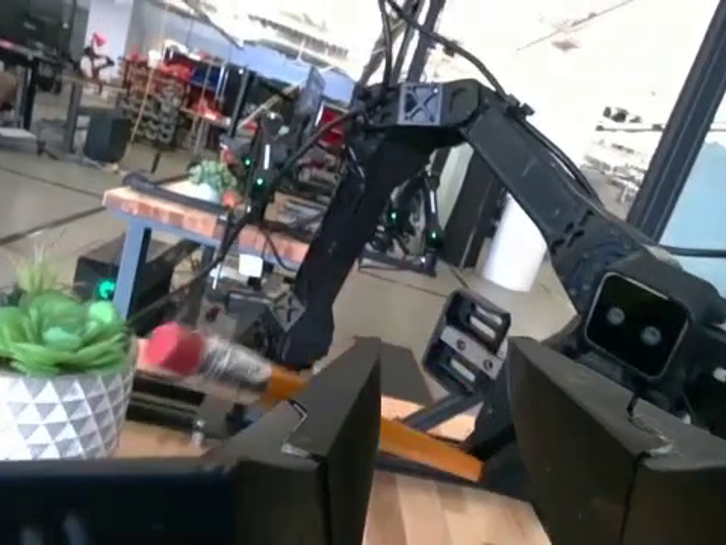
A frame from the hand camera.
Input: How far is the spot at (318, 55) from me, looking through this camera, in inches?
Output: 185 in.
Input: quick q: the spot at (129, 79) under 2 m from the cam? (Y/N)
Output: N.
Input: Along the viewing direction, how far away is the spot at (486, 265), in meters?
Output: 5.46 m.
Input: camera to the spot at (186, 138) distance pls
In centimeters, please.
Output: 538 cm.
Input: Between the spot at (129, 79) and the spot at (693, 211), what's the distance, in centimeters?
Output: 525 cm.
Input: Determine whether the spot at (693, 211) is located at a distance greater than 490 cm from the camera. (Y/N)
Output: N.
